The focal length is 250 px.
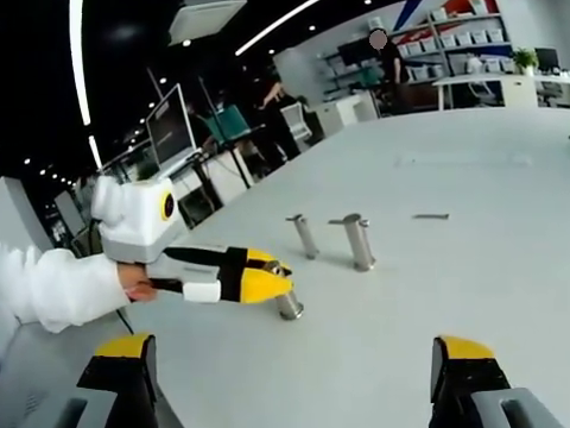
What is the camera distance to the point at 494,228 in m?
0.223

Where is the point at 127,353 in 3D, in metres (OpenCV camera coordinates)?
(-0.063, 0.055, 0.074)

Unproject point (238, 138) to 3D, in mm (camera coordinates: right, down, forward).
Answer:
(-381, -621, 1978)

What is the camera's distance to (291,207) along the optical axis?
1.696 ft

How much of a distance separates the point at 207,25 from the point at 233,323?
3.881 meters

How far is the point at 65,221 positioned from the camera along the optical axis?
11.532 feet

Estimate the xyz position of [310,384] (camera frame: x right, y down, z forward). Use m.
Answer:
(0.021, 0.139, 0.171)

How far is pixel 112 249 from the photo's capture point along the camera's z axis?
0.184 m

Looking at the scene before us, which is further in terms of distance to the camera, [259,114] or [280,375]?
[259,114]

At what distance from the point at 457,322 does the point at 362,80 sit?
4.496 m

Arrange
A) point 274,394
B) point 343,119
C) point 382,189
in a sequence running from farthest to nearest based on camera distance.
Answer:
point 343,119 → point 382,189 → point 274,394

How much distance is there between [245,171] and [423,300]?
91.75 inches

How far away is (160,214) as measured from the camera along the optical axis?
0.658 ft

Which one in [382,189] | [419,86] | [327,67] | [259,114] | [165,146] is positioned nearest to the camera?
[382,189]

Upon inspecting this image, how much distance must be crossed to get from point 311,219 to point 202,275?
0.872 feet

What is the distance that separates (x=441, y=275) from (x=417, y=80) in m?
5.657

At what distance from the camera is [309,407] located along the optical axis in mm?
152

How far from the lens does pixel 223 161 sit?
221.3 cm

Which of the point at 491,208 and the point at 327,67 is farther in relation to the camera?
the point at 327,67

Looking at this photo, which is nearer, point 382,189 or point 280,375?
point 280,375

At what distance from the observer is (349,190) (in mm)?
477

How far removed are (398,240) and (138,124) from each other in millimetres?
5218

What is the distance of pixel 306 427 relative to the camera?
136 mm
